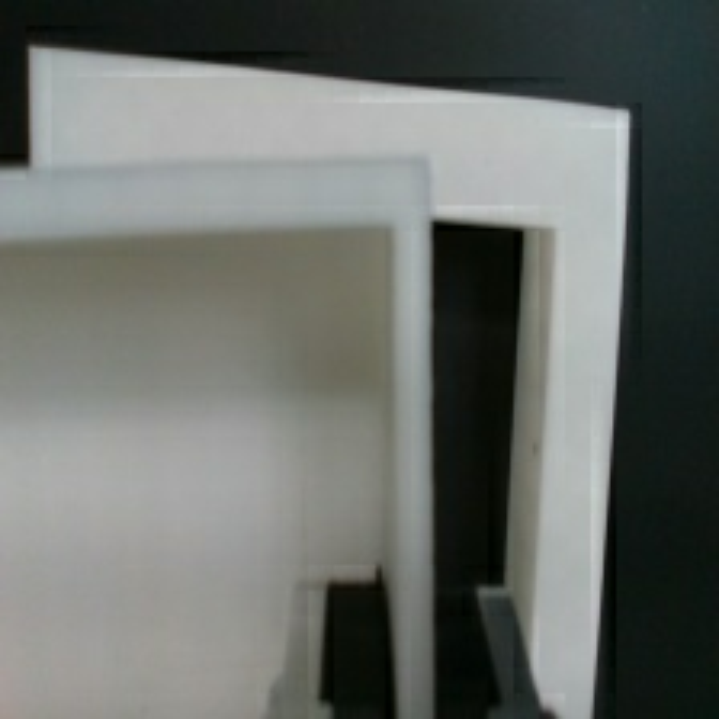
Question: What's the depth of the spot at (306,49) in this frame? Report lengths in cm. Roughly is fine.
Answer: The spot at (306,49) sits 17 cm from the camera.

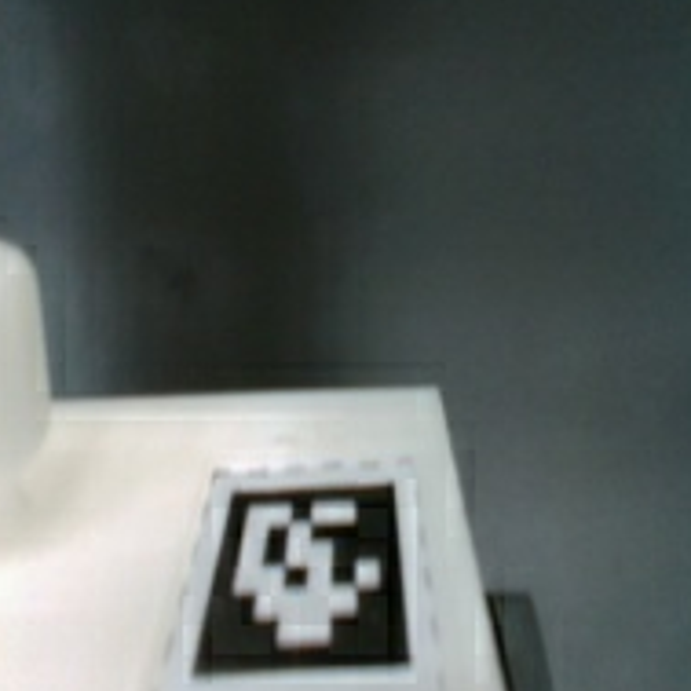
Question: What's the depth of the spot at (623,648) in this frame? Report lengths in cm. Roughly is fine.
Answer: The spot at (623,648) sits 17 cm from the camera.

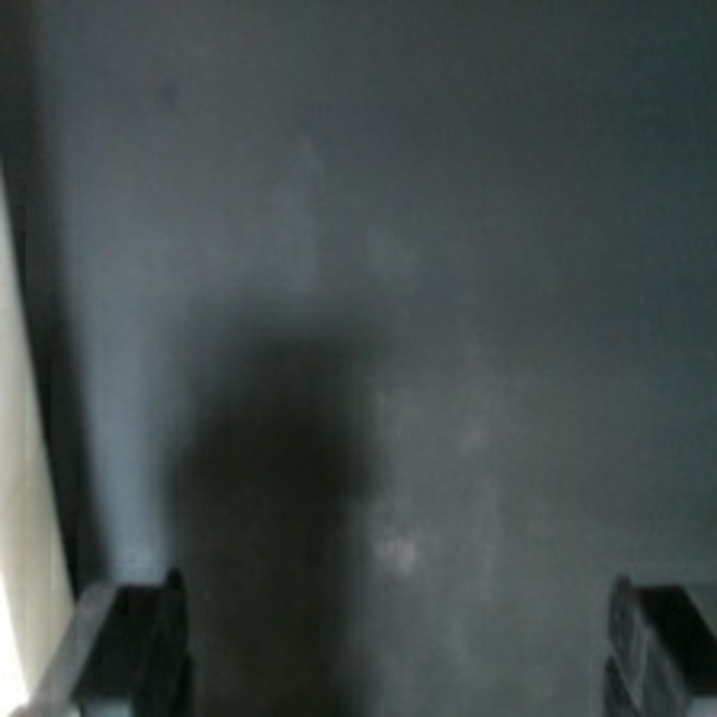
Question: What's the depth of the spot at (427,187) in this frame? Report lengths in cm. Roughly is fine.
Answer: The spot at (427,187) sits 16 cm from the camera.

